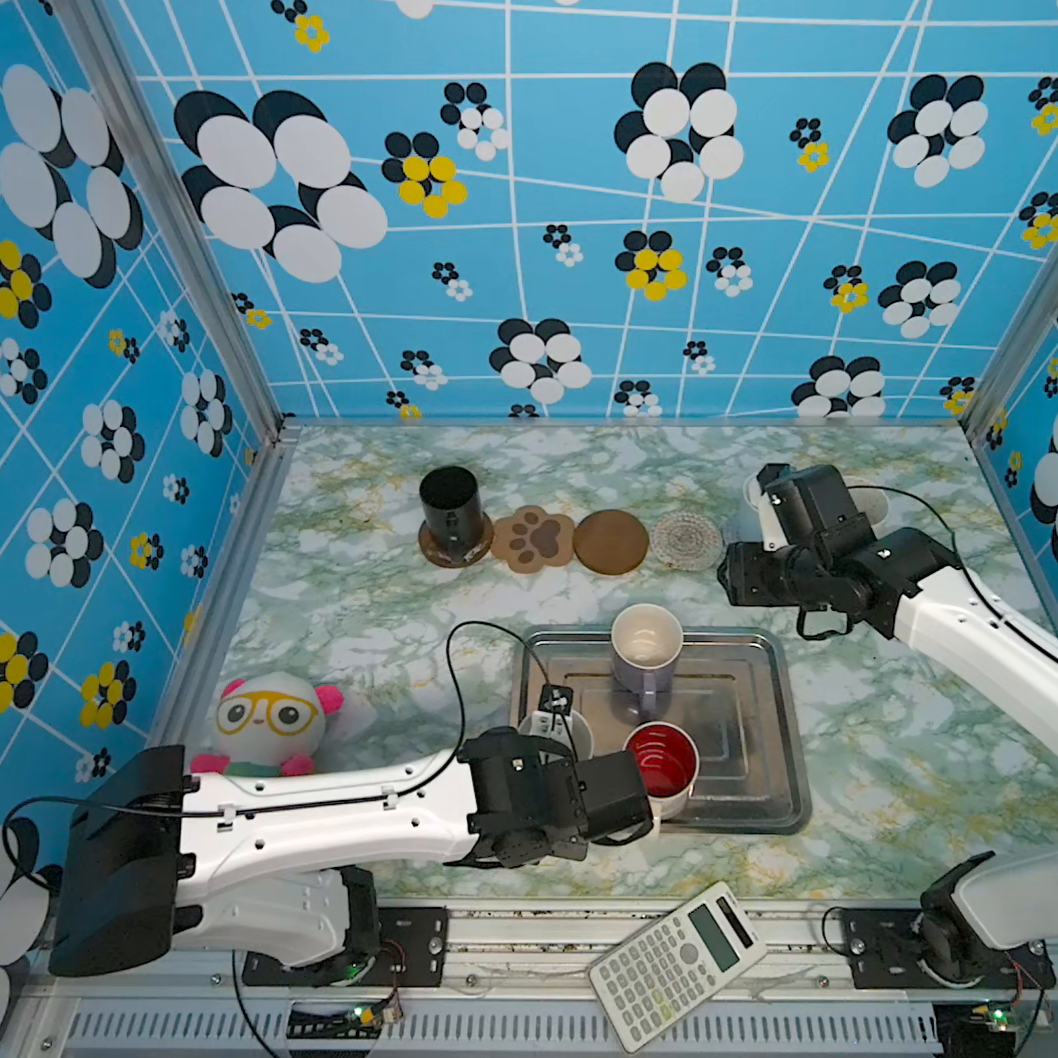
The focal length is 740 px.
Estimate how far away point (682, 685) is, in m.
0.954
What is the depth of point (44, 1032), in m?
0.715
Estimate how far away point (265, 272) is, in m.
1.053
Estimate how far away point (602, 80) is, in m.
0.865
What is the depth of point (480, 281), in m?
1.073
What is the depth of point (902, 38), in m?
0.827
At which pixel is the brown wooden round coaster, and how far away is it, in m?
(610, 541), 1.079 m
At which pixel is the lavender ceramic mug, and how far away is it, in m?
(648, 638), 0.927 m
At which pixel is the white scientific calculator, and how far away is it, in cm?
(655, 980), 72.3 cm
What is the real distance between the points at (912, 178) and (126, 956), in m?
1.098
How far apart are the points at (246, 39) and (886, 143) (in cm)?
76.4
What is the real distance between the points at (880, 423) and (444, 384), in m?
0.738
